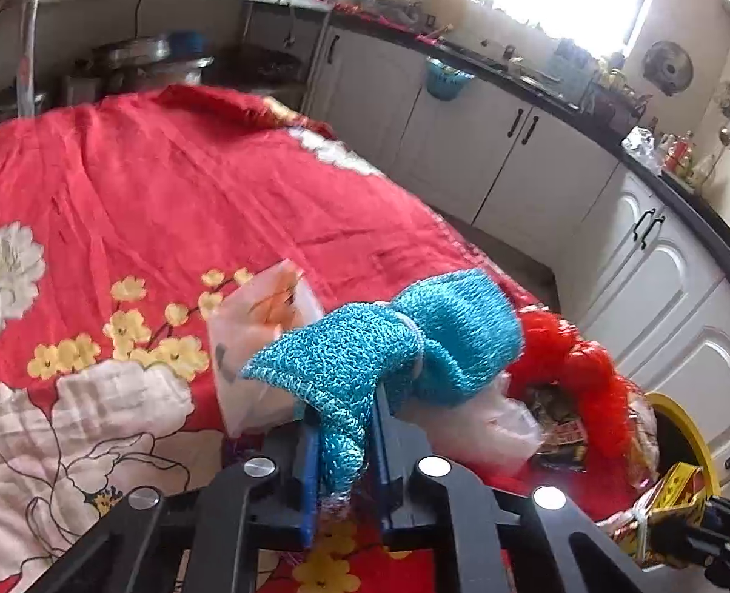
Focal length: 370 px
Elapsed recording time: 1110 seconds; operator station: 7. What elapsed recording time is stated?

The stated elapsed recording time is 1110 seconds.

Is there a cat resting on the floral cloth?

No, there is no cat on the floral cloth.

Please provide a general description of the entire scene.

A dark two-jawed gripper holds a textured turquoise item above a surface covered with a red floral cloth. Plastic bags and packets lie nearby, including a bright red bag. White cabinets with a dark countertop line the background beneath a bright window.

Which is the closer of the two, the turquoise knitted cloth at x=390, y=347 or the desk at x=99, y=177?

The turquoise knitted cloth

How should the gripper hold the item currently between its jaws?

Gently but securely, near its middle.

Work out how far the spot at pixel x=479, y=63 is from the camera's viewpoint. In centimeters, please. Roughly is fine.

About 115 centimetres

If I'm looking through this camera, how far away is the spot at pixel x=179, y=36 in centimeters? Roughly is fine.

About 77 centimetres

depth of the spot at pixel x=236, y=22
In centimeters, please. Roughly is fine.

About 118 centimetres

